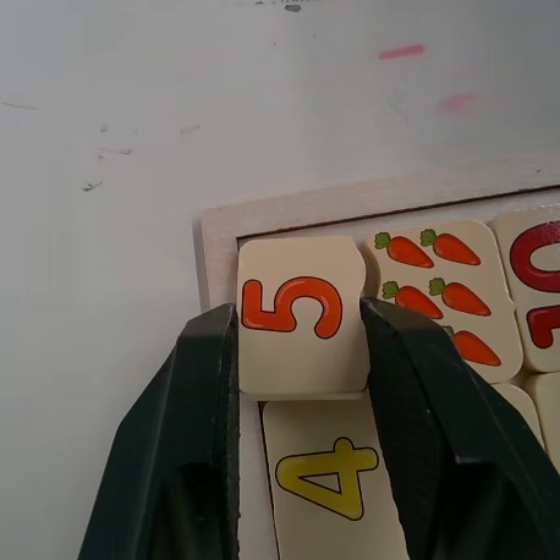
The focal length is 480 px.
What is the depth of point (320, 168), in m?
0.118
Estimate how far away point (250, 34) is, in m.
0.129
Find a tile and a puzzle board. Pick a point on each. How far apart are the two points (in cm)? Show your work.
Tile: pixel (301, 333), depth ≈ 9.9 cm
Puzzle board: pixel (345, 210), depth ≈ 11.4 cm
Difference in the image plane ≈ 2.9 cm
Depth difference = 11.4 − 9.9 = 1.5 cm
Total distance = √(difference in the image plane² + depth difference²) = √(2.9² + 1.5²) = 3.3 cm
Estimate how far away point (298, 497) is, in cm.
10.0
